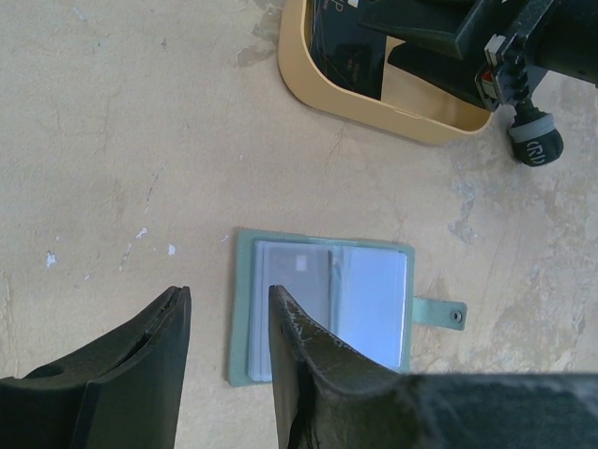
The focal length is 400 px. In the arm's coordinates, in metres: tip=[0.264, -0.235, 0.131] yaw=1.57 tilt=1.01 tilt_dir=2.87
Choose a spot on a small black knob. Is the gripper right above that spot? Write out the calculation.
Small black knob: at (537, 143)
Where the gripper would land: (160, 288)
Error right in the image ~ 0.344 m
Error up in the image ~ 0.133 m
Image right, in the arm's axes = (cos(yaw), sin(yaw)) = (cos(1.57), sin(1.57)) = (0.001, 1.000)
Image up, in the arm's axes = (-sin(yaw), cos(yaw)) = (-1.000, 0.001)
Move = error right * image right + error up * image up = 0.344 * (0.001, 1.000) + 0.133 * (-1.000, 0.001) = (-0.133, 0.344) m
Target = tip + move = (0.264, -0.235) + (-0.133, 0.344) = (0.131, 0.109) m
Length of the move = sqrt((-0.133)**2 + 0.344**2) = 0.369 m
Lined up (within 0.02 m)? 0.369 >= 0.02, so no
